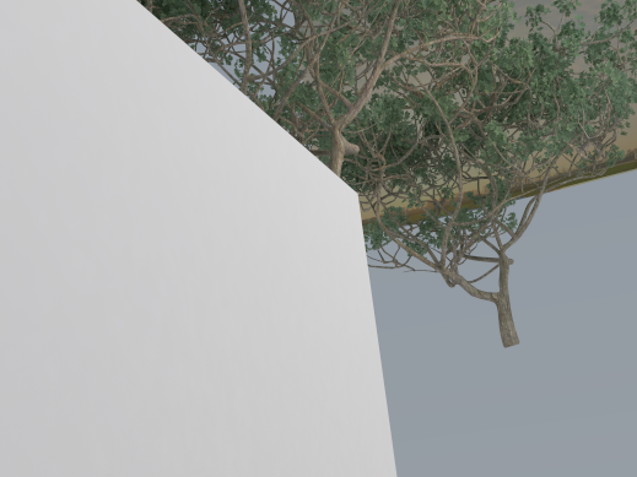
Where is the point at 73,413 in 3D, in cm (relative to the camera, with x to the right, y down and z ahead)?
(-53, 38, 230)

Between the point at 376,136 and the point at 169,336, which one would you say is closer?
the point at 169,336

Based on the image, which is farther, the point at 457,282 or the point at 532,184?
the point at 532,184

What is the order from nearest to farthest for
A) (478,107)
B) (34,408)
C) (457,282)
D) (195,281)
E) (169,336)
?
(34,408) < (169,336) < (195,281) < (457,282) < (478,107)

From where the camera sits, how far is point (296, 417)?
13.2 ft

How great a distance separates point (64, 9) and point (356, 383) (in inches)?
112

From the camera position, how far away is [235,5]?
29.7 feet

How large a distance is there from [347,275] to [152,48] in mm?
2333

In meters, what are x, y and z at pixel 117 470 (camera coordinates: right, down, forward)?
(-0.47, 0.54, 2.46)

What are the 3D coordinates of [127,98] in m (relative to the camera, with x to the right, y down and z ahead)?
(-0.52, -0.37, 2.98)

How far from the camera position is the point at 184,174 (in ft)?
10.9

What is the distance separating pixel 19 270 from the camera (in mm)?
2204

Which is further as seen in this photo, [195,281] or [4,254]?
[195,281]

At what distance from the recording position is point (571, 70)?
14.5m

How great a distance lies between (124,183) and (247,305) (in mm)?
953

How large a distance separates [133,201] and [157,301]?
0.27 meters

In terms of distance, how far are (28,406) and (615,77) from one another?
10.4 metres

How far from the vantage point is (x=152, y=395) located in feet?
9.01

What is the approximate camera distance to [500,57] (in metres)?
14.3

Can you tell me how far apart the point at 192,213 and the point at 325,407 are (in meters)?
1.46

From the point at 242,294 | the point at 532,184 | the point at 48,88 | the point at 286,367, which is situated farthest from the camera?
the point at 532,184

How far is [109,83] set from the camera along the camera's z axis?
288 centimetres

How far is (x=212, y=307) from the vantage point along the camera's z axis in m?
3.33
